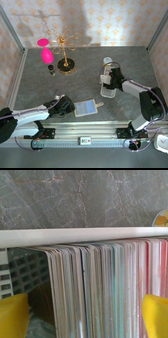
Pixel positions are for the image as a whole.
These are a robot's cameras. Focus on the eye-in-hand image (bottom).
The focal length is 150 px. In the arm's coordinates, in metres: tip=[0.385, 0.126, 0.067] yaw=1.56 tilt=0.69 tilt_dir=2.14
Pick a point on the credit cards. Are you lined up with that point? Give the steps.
Credit cards: pixel (115, 285)
Where the gripper would land if lowered vertically: (87, 301)
Error right in the image ≈ 0.018 m
Error up in the image ≈ 0.010 m
Image right, in the arm's axes = (cos(yaw), sin(yaw)) = (cos(1.56), sin(1.56)) = (0.011, 1.000)
Image up, in the arm's axes = (-sin(yaw), cos(yaw)) = (-1.000, 0.011)
Move = error right × image right + error up × image up = 0.018 × (0.011, 1.000) + 0.010 × (-1.000, 0.011) = (-0.010, 0.018) m
New position = tip + move = (0.385, 0.126) + (-0.010, 0.018) = (0.375, 0.144) m
Length of the move = √((-0.010)² + 0.018²) = 0.021 m
Lined up (within 0.02 m)? 0.021 ≥ 0.02, so no
